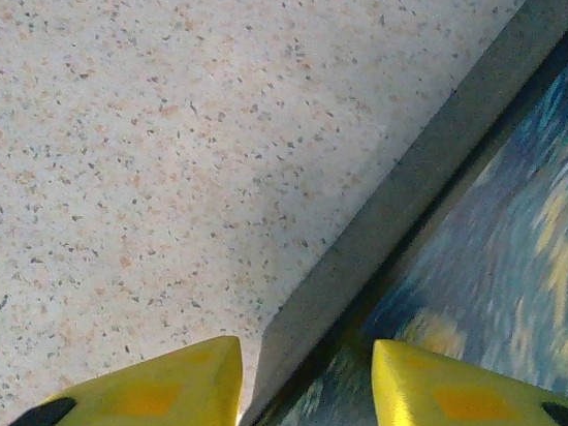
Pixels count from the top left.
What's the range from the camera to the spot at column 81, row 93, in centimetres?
17.6 cm
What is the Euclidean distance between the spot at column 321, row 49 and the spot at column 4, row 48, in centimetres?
13.6 cm
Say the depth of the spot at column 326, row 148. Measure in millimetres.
176 mm
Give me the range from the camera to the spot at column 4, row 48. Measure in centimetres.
17.5 cm
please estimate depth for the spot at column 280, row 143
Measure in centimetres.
17.6 cm
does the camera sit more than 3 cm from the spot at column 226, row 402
yes
